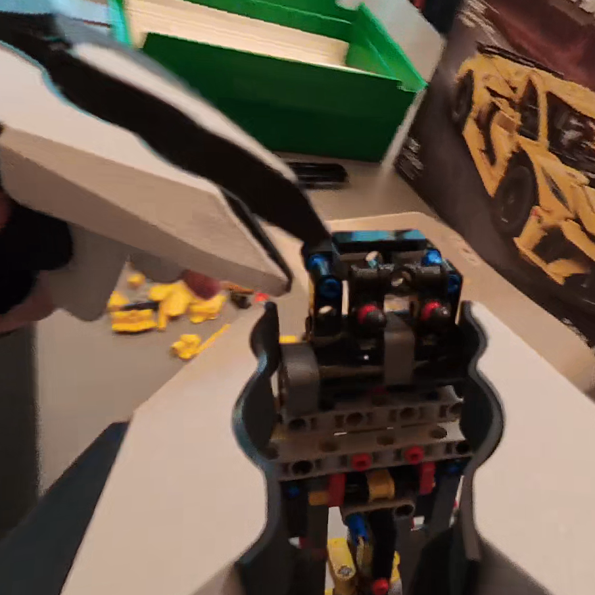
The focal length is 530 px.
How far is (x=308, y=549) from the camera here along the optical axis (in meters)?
0.157

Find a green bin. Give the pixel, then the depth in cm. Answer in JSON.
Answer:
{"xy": [290, 71], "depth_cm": 53.7}

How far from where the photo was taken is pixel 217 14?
68.4cm

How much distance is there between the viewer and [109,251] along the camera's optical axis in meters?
0.143

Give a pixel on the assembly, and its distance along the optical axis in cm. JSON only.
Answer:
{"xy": [373, 419], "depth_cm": 13.8}

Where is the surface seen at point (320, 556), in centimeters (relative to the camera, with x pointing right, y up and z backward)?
(0.9, -8.3, -16.0)

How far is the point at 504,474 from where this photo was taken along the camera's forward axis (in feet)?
0.245

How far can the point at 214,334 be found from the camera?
0.401 metres

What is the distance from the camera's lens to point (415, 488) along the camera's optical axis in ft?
0.483

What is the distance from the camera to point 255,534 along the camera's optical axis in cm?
7.1

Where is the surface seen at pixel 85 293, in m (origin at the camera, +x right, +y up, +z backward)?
(-0.055, -0.001, -0.154)

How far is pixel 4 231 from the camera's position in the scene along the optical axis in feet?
0.484
